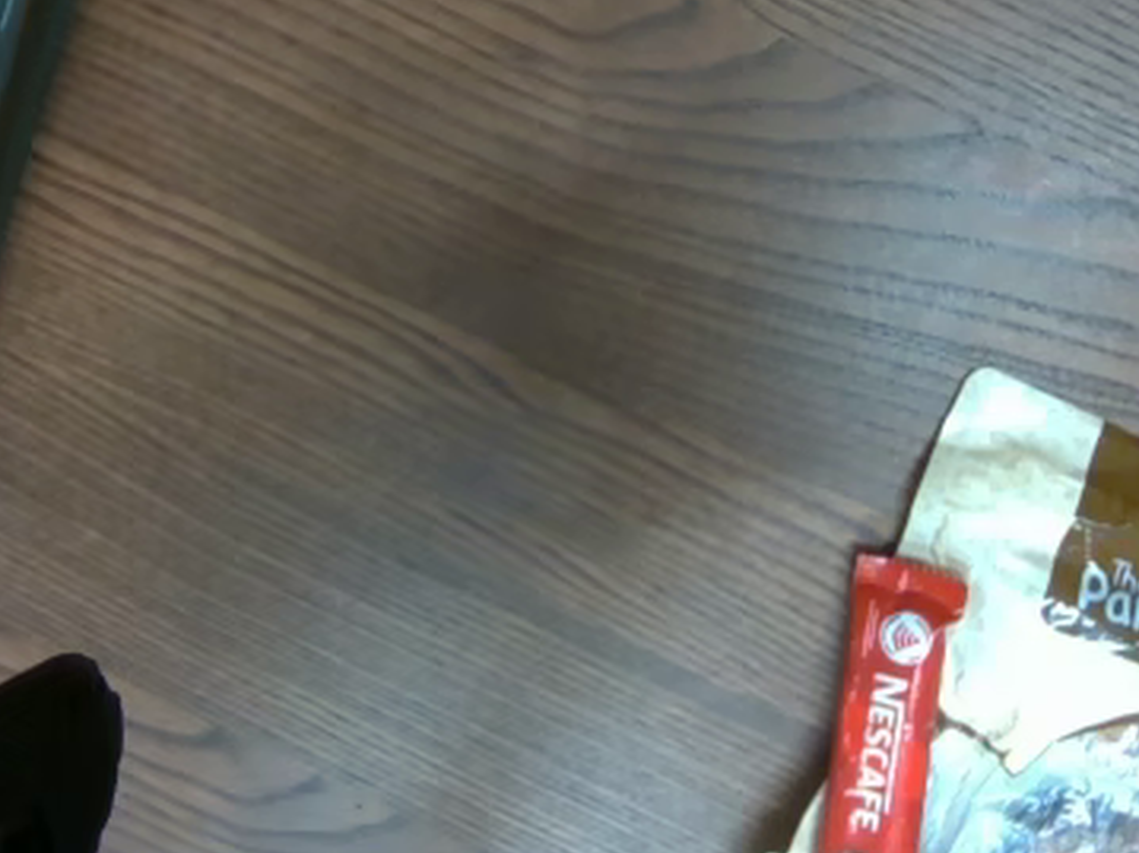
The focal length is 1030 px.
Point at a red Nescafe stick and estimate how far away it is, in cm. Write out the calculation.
Position in the image: (905, 597)
Endpoints: (835, 736), (929, 749)
Apparent size = √((929 − 835)² + (749 − 736)²) = 95 px
Actual size ≈ 2.8 cm
Distance = focal length × actual size / apparent size = 1030 × 2.8 / 95 = 30.4 cm
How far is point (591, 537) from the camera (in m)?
0.331
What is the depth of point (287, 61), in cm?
31.8
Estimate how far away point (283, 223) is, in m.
0.324
